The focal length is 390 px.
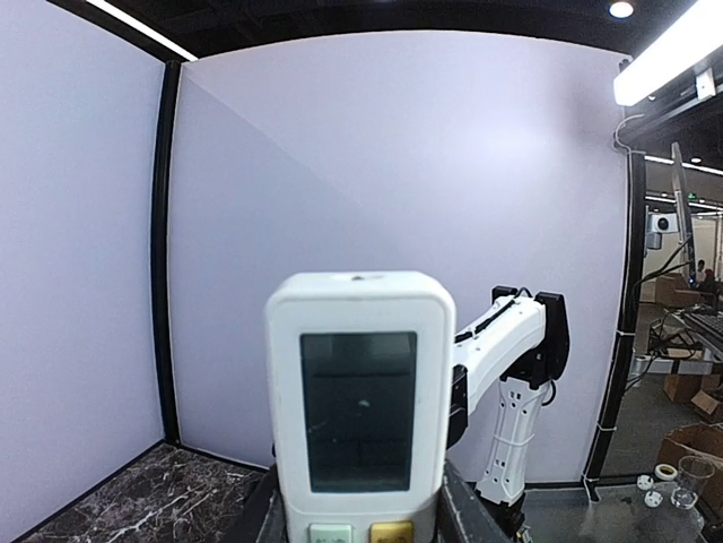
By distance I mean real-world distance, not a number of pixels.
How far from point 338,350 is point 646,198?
0.779 meters

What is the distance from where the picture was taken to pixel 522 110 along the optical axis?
2.101 ft

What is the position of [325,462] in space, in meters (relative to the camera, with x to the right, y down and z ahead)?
(-0.006, 0.041, 0.077)

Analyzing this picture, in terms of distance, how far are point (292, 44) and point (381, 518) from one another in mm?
868

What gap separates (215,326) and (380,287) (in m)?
0.848

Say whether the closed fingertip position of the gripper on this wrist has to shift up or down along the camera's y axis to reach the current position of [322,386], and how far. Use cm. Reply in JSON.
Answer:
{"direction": "up", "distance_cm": 3.2}

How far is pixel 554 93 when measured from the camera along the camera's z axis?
24.39 inches

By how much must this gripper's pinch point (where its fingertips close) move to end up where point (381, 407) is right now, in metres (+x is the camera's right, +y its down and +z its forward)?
(0.003, -0.027, -0.018)

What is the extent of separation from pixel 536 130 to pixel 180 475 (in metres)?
1.005

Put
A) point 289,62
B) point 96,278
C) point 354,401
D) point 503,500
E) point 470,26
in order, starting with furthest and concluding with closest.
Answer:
point 470,26
point 289,62
point 96,278
point 503,500
point 354,401

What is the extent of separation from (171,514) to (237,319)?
0.440 meters

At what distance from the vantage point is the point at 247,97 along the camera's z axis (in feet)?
2.530

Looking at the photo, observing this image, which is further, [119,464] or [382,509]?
[119,464]

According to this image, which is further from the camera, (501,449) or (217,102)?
(217,102)

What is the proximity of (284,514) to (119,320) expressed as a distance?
2.710 ft

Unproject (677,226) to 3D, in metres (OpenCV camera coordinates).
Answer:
(0.618, -0.088, 0.553)

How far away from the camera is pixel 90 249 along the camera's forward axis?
65.3cm

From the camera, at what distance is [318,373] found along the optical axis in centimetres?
7.4

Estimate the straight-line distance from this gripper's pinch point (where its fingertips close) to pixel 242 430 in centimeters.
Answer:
87.6

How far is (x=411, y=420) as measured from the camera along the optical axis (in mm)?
75

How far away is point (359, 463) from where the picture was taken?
7.6cm

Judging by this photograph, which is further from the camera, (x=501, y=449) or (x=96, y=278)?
(x=96, y=278)

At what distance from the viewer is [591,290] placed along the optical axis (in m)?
0.643

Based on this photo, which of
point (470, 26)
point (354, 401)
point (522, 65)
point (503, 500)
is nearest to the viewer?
point (354, 401)

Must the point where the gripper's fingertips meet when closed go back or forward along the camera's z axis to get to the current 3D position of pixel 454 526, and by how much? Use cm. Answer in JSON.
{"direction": "back", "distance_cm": 2.8}

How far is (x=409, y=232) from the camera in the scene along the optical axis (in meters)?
0.720

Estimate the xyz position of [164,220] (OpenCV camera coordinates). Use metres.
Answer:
(-0.447, -0.126, 0.843)
